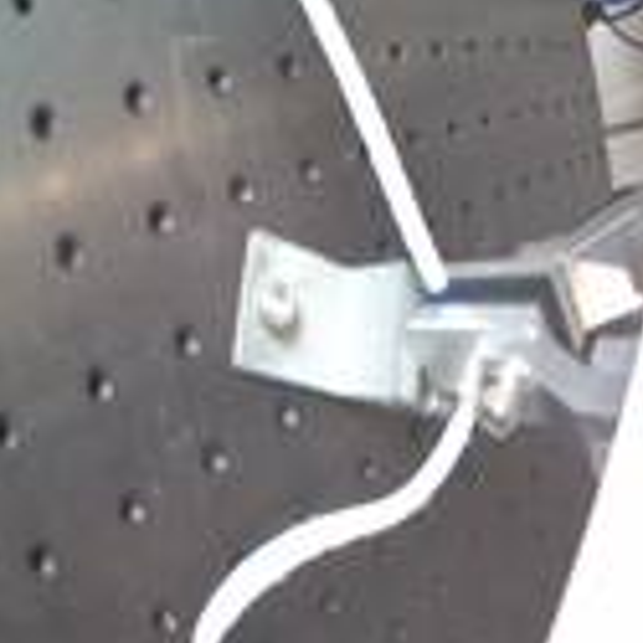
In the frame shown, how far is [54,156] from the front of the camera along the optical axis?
0.116 m

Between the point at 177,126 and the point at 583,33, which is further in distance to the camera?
the point at 583,33

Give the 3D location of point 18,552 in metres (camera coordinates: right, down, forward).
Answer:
(-0.069, 0.040, 0.109)

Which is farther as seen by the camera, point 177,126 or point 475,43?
point 475,43

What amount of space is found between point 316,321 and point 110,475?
2.59 inches

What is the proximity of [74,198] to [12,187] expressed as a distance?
0.015m

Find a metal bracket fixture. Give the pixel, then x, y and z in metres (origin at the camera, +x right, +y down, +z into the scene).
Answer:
(311, 316), at (-0.003, -0.001, 0.156)

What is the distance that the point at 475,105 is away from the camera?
0.212 metres

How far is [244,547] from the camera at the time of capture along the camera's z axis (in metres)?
0.145

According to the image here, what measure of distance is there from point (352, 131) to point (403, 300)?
0.050 m

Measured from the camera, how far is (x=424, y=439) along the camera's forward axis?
0.188 metres

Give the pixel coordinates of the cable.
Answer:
(372,131)

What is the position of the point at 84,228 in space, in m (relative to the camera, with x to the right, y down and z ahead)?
(-0.056, -0.016, 0.120)

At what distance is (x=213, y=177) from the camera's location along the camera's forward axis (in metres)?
0.141

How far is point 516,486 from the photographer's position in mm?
226

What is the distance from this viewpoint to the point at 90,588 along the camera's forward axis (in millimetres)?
119

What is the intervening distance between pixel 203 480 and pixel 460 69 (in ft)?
0.503

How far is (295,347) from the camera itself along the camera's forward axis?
15.3cm

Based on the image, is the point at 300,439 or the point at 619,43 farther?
the point at 619,43
